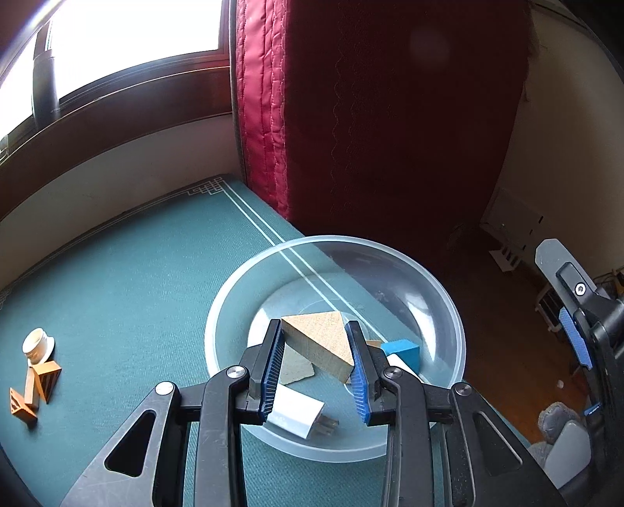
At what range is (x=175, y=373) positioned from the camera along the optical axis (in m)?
0.180

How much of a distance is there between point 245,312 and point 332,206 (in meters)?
0.225

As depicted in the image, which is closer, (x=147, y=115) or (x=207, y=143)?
(x=147, y=115)

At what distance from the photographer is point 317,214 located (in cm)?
37.1

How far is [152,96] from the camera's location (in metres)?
0.292

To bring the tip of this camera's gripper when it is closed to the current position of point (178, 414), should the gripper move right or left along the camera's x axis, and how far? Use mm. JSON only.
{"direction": "left", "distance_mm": 45}

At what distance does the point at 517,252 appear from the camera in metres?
1.302

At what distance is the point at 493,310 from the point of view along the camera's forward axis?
1.054m

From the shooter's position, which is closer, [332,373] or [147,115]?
[332,373]

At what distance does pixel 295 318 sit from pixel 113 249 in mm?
392

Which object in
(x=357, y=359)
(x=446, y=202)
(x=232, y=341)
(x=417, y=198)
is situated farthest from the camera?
(x=446, y=202)

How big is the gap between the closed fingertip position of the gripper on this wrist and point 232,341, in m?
0.103

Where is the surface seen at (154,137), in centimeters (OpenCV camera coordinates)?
(-31.5, -25.5, 35.2)

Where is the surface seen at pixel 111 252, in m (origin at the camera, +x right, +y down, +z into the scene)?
(-0.340, -0.019, 0.301)

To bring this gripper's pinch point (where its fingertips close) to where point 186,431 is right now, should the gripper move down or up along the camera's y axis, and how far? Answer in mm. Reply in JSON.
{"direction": "down", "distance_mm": 24}

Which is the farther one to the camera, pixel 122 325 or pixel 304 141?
pixel 304 141

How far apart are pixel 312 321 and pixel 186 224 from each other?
0.337m

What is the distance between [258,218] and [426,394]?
343 mm

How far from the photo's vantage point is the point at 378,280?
0.266 m

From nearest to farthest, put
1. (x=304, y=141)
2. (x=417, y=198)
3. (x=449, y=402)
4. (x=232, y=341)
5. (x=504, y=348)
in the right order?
(x=449, y=402) → (x=232, y=341) → (x=304, y=141) → (x=417, y=198) → (x=504, y=348)

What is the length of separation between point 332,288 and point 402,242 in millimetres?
417

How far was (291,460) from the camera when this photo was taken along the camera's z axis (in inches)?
5.28

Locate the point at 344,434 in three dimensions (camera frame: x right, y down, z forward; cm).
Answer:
(2.4, 13.0, 14.9)

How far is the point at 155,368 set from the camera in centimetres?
18.0

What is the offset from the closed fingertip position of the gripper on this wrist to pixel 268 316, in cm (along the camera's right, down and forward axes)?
(-4.3, 1.7, 10.2)

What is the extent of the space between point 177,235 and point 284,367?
0.899 feet

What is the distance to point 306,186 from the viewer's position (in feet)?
1.090
